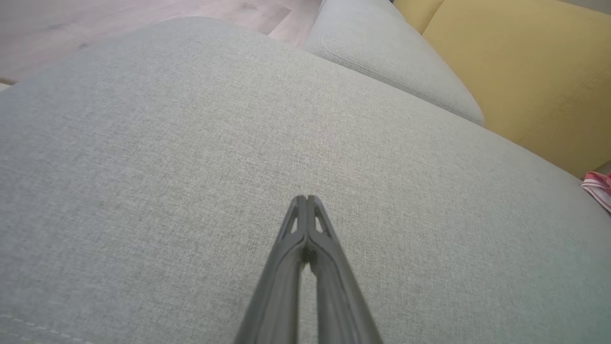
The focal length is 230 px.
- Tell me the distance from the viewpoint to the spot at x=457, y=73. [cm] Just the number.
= 93.0
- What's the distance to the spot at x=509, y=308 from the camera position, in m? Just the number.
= 0.187
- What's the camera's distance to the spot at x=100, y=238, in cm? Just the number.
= 13.1
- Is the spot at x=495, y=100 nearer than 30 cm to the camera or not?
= no
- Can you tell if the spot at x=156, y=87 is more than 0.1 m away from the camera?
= yes
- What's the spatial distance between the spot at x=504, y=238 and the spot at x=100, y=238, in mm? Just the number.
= 338
